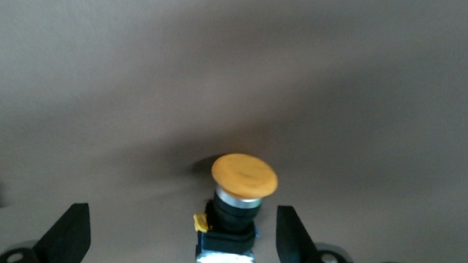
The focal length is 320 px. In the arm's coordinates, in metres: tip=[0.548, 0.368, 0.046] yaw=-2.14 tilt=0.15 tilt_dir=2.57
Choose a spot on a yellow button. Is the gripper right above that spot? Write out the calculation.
Yellow button: pixel (237, 215)
Spot straight below the gripper: (189, 170)
Offset right in the picture ≈ 0.029 m
Offset up in the picture ≈ -0.017 m
Picture right, in the arm's axes = (cos(yaw), sin(yaw)) = (cos(-2.14), sin(-2.14)) = (-0.539, -0.842)
Picture up, in the arm's axes = (-sin(yaw), cos(yaw)) = (0.842, -0.539)
Move = offset right × picture right + offset up × picture up = 0.029 × (-0.539, -0.842) + (-0.017) × (0.842, -0.539) = (-0.030, -0.015) m
New position = tip + move = (0.548, 0.368) + (-0.030, -0.015) = (0.518, 0.353) m
Length of the move = √((-0.030)² + (-0.015)²) = 0.034 m
Lined up (within 0.02 m)? 0.034 ≥ 0.02, so no
